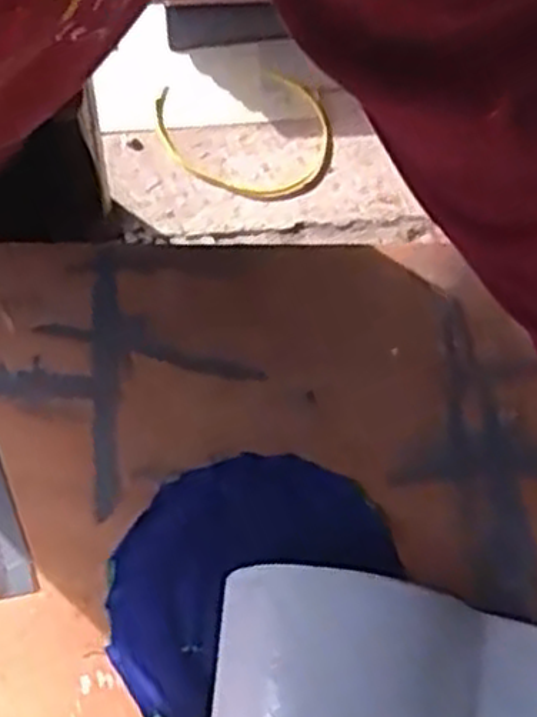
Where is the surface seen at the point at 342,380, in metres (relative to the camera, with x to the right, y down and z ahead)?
(0.047, 0.014, 0.633)

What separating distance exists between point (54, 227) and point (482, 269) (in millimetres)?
375

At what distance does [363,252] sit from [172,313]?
142 millimetres

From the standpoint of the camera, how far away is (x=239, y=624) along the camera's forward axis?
0.542 metres

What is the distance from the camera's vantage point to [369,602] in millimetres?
536

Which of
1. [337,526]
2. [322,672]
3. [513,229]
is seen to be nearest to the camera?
[513,229]

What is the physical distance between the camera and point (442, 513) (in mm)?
604

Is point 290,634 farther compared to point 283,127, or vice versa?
point 283,127

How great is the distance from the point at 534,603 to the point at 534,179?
0.276 m

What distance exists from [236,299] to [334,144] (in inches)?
37.75

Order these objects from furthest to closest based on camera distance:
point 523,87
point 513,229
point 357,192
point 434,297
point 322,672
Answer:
point 357,192
point 434,297
point 322,672
point 513,229
point 523,87

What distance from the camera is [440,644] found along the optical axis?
539 mm

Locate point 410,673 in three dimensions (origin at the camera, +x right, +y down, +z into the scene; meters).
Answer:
(0.074, 0.166, 0.525)

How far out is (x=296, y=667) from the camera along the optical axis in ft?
1.705

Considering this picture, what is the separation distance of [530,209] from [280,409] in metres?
0.230

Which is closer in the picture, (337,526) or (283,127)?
(337,526)

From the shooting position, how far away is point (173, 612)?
1.812ft

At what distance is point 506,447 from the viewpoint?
62.6 cm

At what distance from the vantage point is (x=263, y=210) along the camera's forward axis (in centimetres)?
152.1

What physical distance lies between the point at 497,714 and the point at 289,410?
209 millimetres

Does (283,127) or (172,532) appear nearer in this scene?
(172,532)

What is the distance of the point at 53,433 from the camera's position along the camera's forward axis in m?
0.586

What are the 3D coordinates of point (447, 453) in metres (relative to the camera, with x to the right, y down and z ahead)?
(0.112, 0.059, 0.621)
